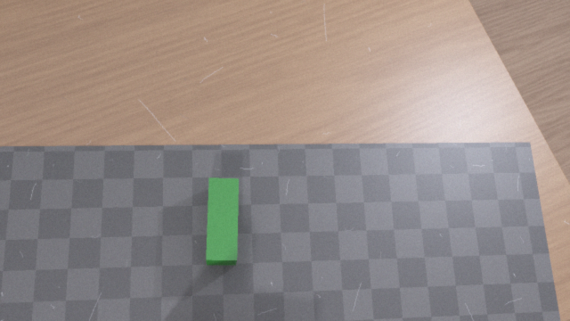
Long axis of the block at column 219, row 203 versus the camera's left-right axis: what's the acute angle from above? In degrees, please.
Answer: around 90 deg
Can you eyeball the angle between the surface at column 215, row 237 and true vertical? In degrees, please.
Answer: around 90 deg
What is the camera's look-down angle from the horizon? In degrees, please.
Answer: around 72 deg
